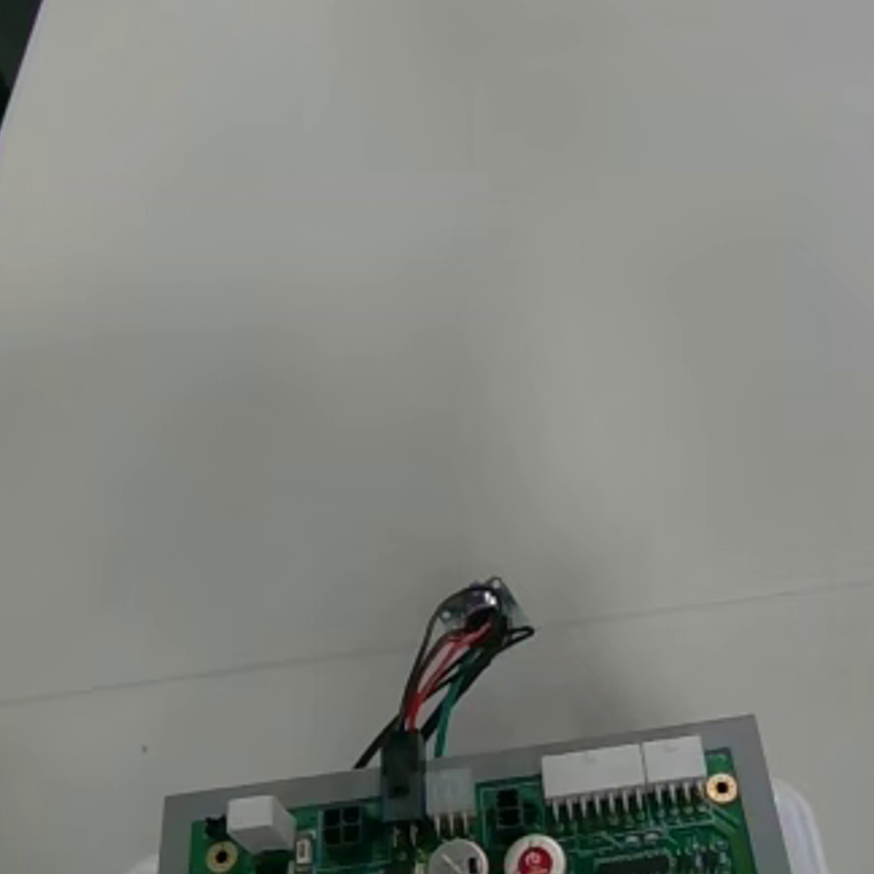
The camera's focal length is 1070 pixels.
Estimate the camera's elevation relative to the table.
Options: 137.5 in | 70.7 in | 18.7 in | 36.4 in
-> 18.7 in
